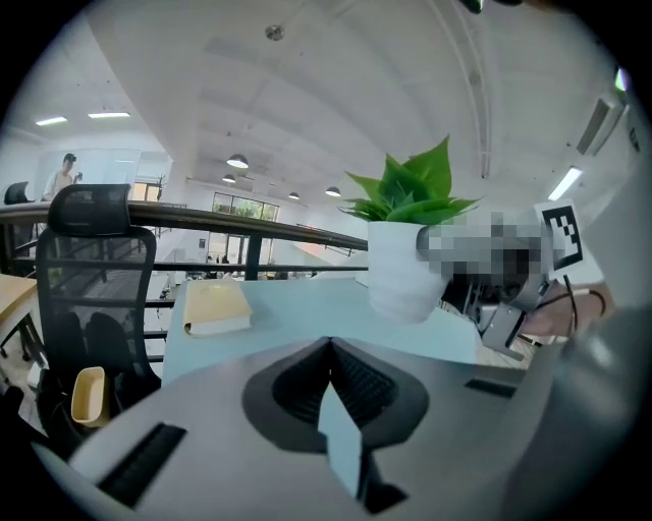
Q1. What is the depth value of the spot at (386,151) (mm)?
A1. Seen from the camera, the spot at (386,151) lies at a depth of 3484 millimetres.

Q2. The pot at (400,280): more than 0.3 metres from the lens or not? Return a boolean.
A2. False

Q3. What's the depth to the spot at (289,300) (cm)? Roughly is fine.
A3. From the viewpoint of this photo, the spot at (289,300) is 54 centimetres away.

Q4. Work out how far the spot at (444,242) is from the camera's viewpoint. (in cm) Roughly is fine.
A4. From where the picture was taken, the spot at (444,242) is about 10 centimetres away.

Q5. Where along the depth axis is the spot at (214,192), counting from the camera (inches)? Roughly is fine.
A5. From where the picture was taken, the spot at (214,192) is about 217 inches away.

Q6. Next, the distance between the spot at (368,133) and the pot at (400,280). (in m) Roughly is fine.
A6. distance from the spot at (368,133) to the pot at (400,280) is roughly 4.37 metres

